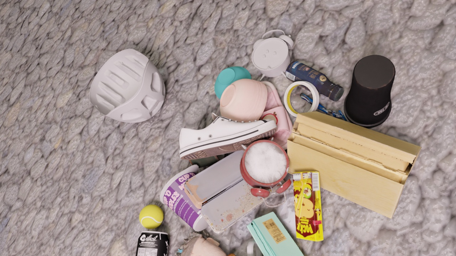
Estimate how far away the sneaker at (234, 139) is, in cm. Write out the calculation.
Edges: (179, 143), (275, 122)
Real span across the view ~ 24.4 cm
Span in pixels = sqrt((275 - 179)**2 + (143 - 122)**2) = 98 px
Focal length ~ 330 px
Depth = focal length * real span / span in pixels = 330 * 24.4 / 98 = 82.2 cm
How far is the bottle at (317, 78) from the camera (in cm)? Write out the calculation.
Edges: (287, 67), (342, 94)
Real span across the view ~ 16.1 cm
Span in pixels = sqrt((342 - 287)**2 + (94 - 67)**2) = 61 px
Depth = focal length * real span / span in pixels = 330 * 16.1 / 61 = 87.1 cm
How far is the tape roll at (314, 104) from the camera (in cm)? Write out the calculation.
Edges: (296, 81), (296, 117)
Real span across the view ~ 9.3 cm
Span in pixels = 117 - 81 = 36 px
Depth = focal length * real span / span in pixels = 330 * 9.3 / 36 = 85.3 cm
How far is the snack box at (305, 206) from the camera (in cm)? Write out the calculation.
Edges: (305, 171), (309, 240)
Real span across the view ~ 15.4 cm
Span in pixels = sqrt((309 - 305)**2 + (240 - 171)**2) = 69 px
Depth = focal length * real span / span in pixels = 330 * 15.4 / 69 = 73.7 cm
